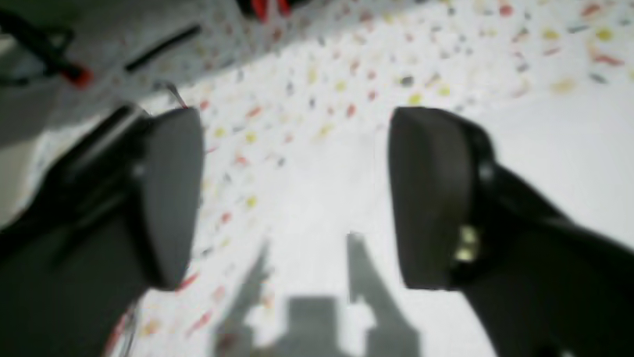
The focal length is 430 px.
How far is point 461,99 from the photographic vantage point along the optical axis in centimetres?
35.3

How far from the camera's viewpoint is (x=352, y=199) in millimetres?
339

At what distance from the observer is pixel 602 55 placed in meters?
0.331

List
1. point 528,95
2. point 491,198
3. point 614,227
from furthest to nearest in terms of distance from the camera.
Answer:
point 528,95 → point 614,227 → point 491,198

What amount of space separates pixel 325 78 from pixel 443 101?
12.1 centimetres

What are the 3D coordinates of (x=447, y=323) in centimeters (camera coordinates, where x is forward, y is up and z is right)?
(27.1, -9.1, 8.2)

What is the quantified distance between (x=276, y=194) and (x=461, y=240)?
0.968 feet

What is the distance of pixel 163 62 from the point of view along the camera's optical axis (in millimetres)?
525

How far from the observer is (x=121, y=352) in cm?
33.2

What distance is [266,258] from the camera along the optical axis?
0.336 meters

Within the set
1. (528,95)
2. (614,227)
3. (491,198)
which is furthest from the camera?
(528,95)

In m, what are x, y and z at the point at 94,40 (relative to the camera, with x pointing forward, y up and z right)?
(0.606, 0.202, -0.324)

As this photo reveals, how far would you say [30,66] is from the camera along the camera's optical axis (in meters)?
0.629

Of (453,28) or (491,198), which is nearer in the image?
(491,198)

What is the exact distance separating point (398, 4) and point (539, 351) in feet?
1.408

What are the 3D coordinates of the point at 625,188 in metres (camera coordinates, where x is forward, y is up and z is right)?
(0.277, -0.006, 0.199)

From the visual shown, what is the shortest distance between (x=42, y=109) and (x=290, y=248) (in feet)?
1.422

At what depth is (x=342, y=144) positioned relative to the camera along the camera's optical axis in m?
0.371

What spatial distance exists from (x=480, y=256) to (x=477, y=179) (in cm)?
1.5

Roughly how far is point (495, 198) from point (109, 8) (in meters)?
0.715

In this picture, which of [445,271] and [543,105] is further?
[543,105]

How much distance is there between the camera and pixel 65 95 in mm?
553

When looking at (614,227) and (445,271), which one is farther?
(614,227)
